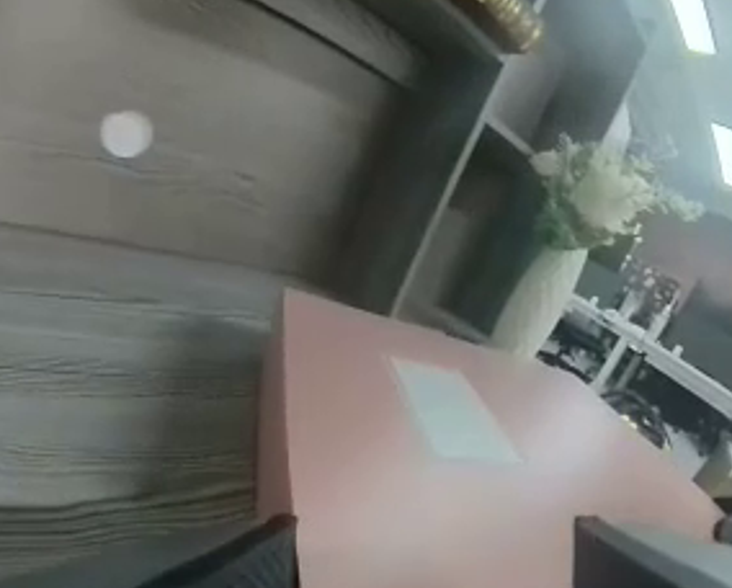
### Camera-to-surface at (707, 50) range? Answer in metres. Answer in a sentence.
The z-distance from the camera to the surface at (707, 50) is 1.55 metres.

### Need depth of the surface at (725, 246) from the camera. Answer in metres. Answer in a sentence.
The distance from the camera to the surface at (725, 246) is 3.63 metres.

### How far is the surface at (256, 315) from where the picture was taken? Answer in metres. Answer in a sentence.
The z-distance from the camera to the surface at (256, 315) is 0.37 metres.

### distance camera the surface at (333, 501)
Answer in metres. Answer in a sentence.
The range from the camera to the surface at (333, 501) is 0.11 metres.

### Find the real distance, not the image one, between the surface at (436, 32) and the surface at (333, 501). Answer in metres. Answer in a sentence.
Going straight from the surface at (436, 32) to the surface at (333, 501) covers 0.44 metres.

### Tell me how far into the scene the surface at (436, 32) sits, measured from the camera. Answer in metres. Tell me briefly.
The surface at (436, 32) is at a depth of 0.38 metres.

### distance the surface at (694, 339) and the surface at (699, 380)
Answer in metres. Answer in a sentence.
As the crow flies, the surface at (694, 339) to the surface at (699, 380) is 0.27 metres.

### Checking: how far is the surface at (694, 339) from my camera right now? Answer in metres. Answer in a sentence.
The camera sees the surface at (694, 339) at a depth of 1.71 metres.

